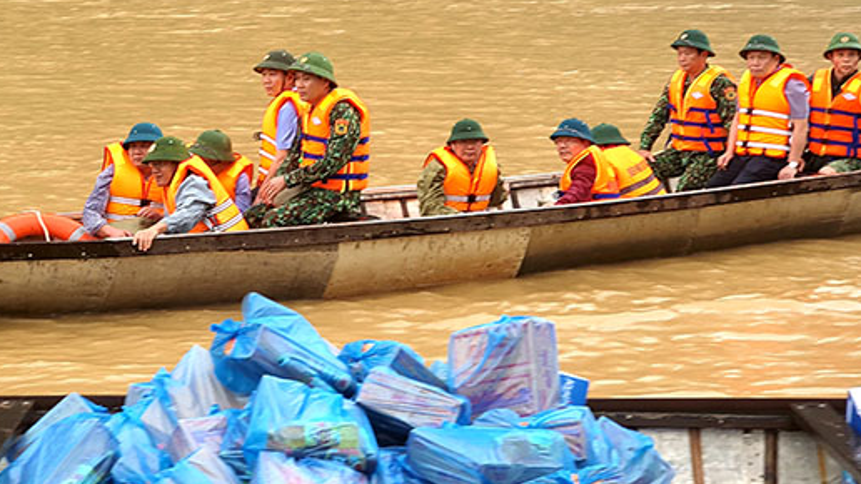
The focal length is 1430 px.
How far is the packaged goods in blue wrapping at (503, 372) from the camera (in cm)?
417.2
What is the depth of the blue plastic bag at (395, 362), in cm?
412.1
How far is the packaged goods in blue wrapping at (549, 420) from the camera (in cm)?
393.6
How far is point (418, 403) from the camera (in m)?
3.938
